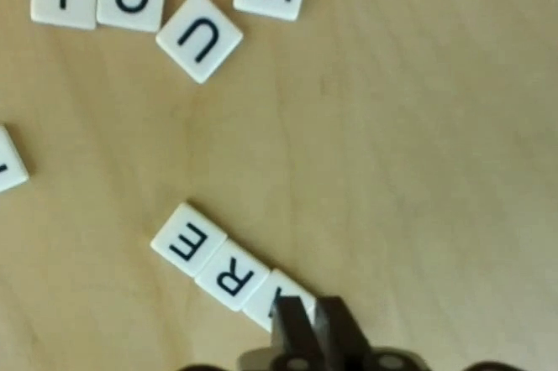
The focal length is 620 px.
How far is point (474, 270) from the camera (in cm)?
19.8
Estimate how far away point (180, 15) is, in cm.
17.5
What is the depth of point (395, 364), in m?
0.127
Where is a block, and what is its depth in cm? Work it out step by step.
Pixel: (197, 39)
Edges: (175, 14), (223, 60)
Size in pixels = √((223 − 175)² + (60 − 14)²) = 66 px
Actual size ≈ 1.9 cm
Depth = focal length × actual size / size in pixels = 620 × 1.9 / 66 = 17.8 cm
